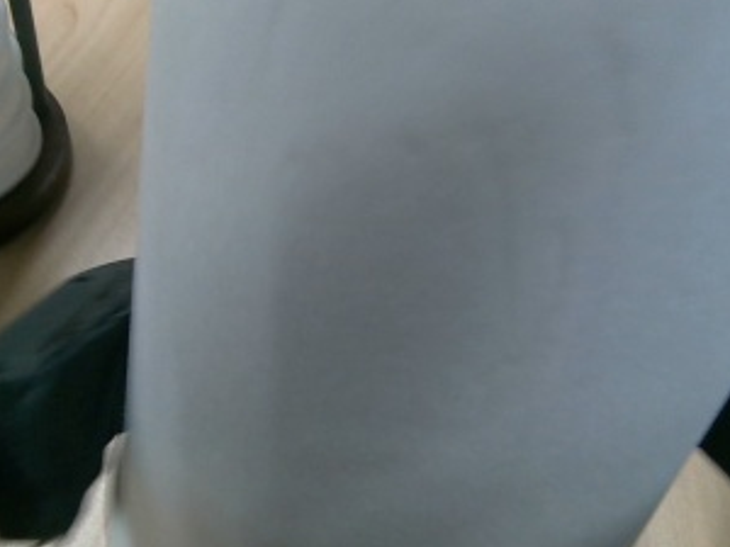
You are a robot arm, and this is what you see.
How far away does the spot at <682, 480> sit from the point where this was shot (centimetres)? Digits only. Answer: 20.3
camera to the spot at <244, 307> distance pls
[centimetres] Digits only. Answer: 5.4
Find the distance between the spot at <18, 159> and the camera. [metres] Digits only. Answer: 0.178
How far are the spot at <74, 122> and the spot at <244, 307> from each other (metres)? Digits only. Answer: 0.211
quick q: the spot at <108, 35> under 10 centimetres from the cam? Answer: no
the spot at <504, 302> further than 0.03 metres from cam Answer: yes
